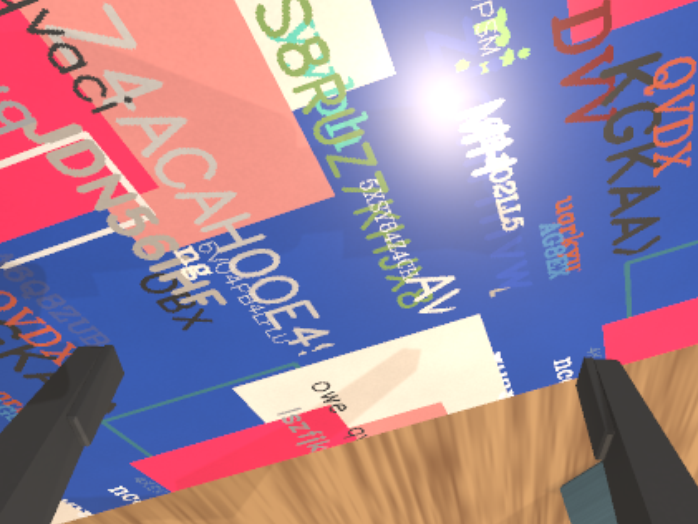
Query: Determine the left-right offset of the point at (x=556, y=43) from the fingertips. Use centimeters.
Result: Right: 3.6 centimeters
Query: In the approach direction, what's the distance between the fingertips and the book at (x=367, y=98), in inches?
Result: 0.9 inches
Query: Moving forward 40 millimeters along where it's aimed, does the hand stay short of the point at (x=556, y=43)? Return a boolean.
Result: False
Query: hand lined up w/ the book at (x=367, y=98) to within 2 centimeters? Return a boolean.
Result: False
